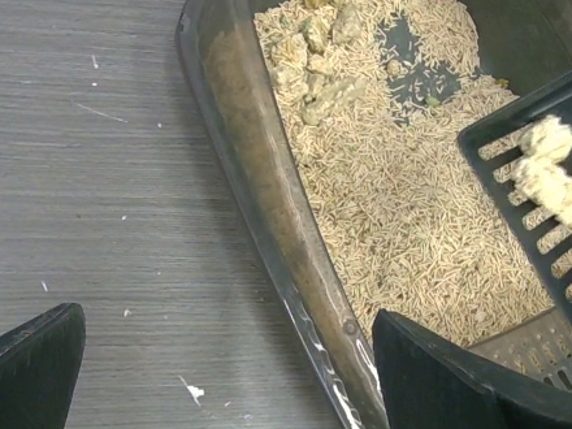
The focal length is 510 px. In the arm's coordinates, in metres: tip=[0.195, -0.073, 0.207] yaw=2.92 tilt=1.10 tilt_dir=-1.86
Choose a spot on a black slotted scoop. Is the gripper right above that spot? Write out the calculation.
Black slotted scoop: at (555, 251)
Going straight down, the gripper lands at: (188, 345)
Gap right in the picture ≈ 0.138 m
Gap up in the picture ≈ 0.032 m
Picture right, in the arm's axes = (cos(yaw), sin(yaw)) = (cos(2.92), sin(2.92)) = (-0.976, 0.220)
Picture up, in the arm's axes = (-sin(yaw), cos(yaw)) = (-0.220, -0.976)
Move = gap right × picture right + gap up × picture up = 0.138 × (-0.976, 0.220) + 0.032 × (-0.220, -0.976) = (-0.142, -0.001) m
New position = tip + move = (0.195, -0.073) + (-0.142, -0.001) = (0.053, -0.074) m
Distance to move = √((-0.142)² + (-0.001)²) = 0.142 m
Lined up (within 0.02 m)? 0.142 ≥ 0.02, so no
